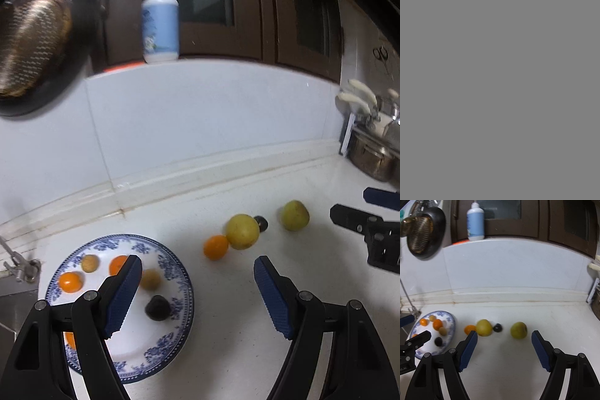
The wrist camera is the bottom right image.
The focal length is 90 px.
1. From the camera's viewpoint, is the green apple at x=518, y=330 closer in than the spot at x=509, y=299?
yes
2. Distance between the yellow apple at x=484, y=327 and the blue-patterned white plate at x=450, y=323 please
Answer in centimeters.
13.8 centimeters
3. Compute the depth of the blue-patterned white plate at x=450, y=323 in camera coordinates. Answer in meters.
0.291 meters
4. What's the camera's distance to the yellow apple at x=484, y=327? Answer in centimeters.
24.3 centimeters
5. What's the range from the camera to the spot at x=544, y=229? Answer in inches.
11.0 inches
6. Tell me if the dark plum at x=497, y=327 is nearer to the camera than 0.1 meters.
no
